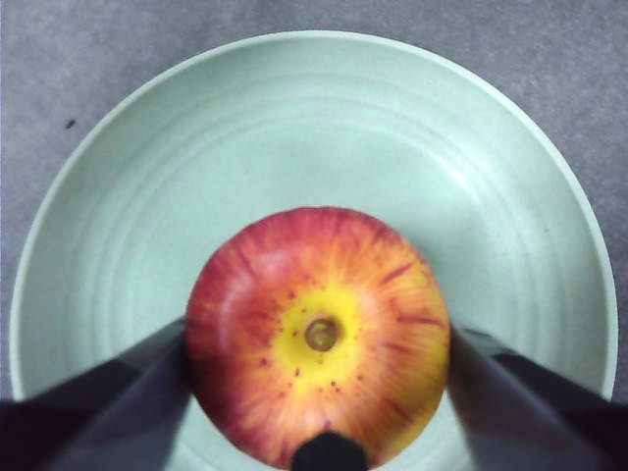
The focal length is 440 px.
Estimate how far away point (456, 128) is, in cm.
17.2
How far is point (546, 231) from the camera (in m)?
0.160
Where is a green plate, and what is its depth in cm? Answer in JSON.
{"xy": [271, 123], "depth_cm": 19.2}
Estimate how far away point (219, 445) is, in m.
0.159
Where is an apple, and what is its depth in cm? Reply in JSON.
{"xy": [317, 323], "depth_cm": 10.1}
